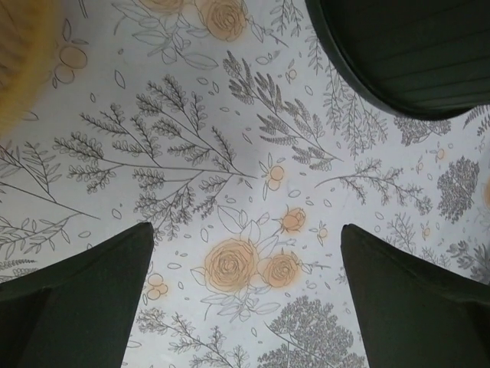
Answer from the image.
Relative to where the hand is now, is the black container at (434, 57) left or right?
I'm going with right.
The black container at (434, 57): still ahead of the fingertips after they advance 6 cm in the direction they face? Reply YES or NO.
YES
